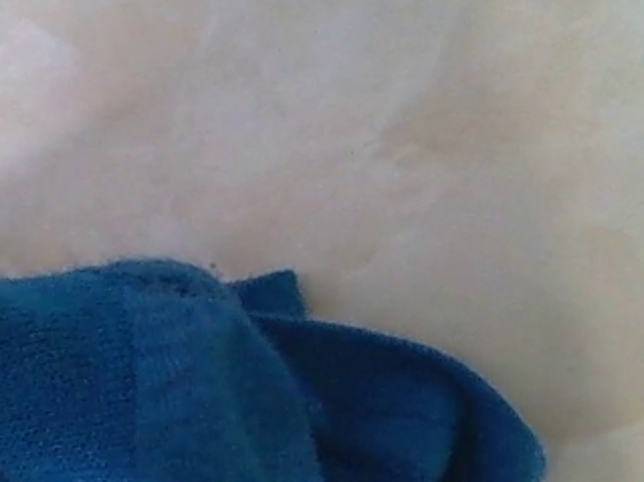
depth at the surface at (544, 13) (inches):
3.8
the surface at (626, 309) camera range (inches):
3.7
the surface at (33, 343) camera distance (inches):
3.3
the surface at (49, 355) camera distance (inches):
3.3
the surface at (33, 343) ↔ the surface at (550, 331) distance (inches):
2.3
